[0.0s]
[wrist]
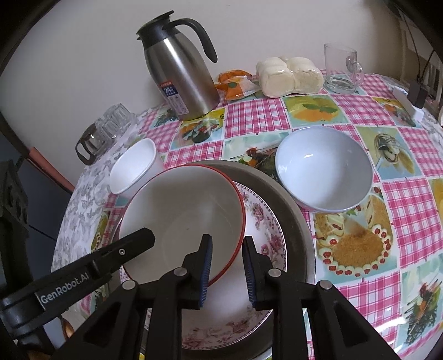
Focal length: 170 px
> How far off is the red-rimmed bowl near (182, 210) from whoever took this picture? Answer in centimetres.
17.9 cm.
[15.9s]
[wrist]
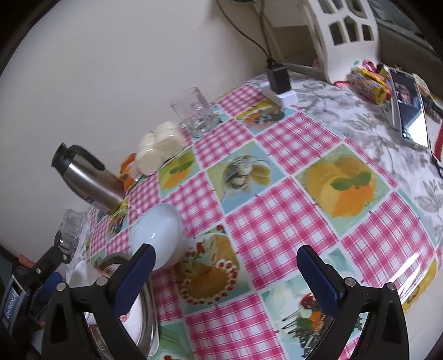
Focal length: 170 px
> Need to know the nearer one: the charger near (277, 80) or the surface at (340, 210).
The surface at (340, 210).
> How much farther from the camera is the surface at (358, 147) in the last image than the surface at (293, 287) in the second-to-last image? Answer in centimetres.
14.6 cm.
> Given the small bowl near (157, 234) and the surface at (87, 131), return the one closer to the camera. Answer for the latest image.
The small bowl near (157, 234).
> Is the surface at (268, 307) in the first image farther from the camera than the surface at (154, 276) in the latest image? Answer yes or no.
No.
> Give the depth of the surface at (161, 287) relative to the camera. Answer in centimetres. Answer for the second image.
25.3 cm.
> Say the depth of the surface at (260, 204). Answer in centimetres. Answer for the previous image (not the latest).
16.0 cm.
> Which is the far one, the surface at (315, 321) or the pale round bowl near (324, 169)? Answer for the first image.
The pale round bowl near (324, 169).
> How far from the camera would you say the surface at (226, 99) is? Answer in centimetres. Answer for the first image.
34.6 cm.
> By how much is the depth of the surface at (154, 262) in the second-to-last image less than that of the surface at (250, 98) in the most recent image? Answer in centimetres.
28.1 cm.
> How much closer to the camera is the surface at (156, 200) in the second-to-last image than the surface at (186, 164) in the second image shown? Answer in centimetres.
22.0 cm.
